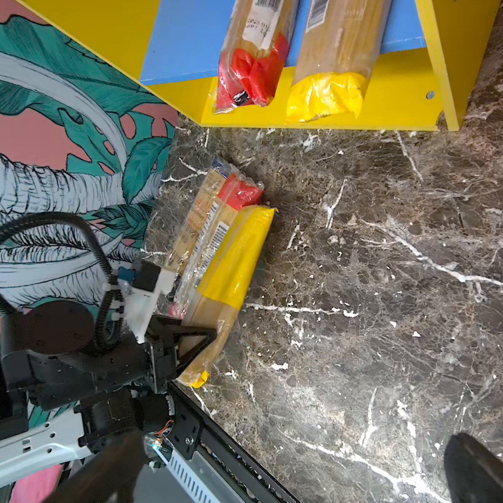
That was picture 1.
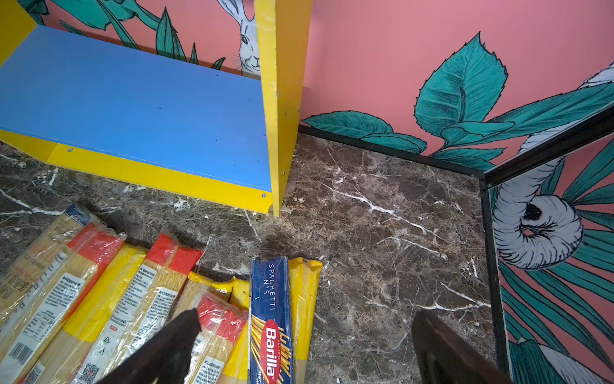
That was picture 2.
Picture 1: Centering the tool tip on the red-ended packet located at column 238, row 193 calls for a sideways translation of 0.089 m left.
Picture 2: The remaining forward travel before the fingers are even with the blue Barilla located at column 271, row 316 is 0.173 m.
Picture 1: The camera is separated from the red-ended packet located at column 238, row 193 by 0.487 m.
